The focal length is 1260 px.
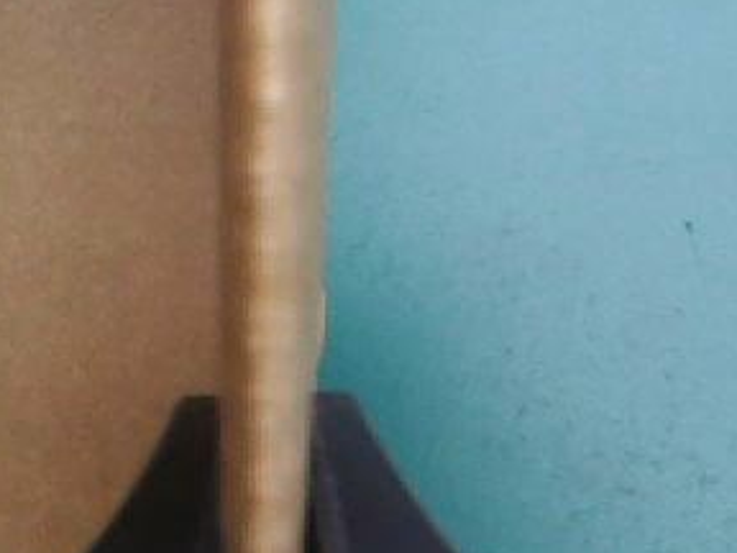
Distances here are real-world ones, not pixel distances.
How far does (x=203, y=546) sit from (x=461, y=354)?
280 mm

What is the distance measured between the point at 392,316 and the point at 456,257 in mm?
26

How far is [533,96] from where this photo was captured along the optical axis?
1.253ft

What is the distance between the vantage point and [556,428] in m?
0.36

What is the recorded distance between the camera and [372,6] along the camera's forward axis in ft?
1.28

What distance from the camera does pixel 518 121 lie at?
38.1cm

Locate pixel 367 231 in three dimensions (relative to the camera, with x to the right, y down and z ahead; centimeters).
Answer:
(0.0, -1.3, 37.8)

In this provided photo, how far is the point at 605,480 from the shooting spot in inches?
14.17

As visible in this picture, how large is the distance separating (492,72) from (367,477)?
0.963 feet

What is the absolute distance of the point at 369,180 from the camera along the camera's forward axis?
0.38 metres

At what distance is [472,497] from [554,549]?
2.5 cm

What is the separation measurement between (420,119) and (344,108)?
2.4 centimetres

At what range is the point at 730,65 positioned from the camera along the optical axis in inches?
14.94

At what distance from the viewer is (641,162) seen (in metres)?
0.38

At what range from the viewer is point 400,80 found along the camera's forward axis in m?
0.39

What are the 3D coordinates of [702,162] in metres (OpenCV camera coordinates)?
(0.096, -0.033, 0.374)

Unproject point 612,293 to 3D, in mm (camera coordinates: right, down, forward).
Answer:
(69, 4, 369)

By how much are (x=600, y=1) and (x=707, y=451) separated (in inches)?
5.29
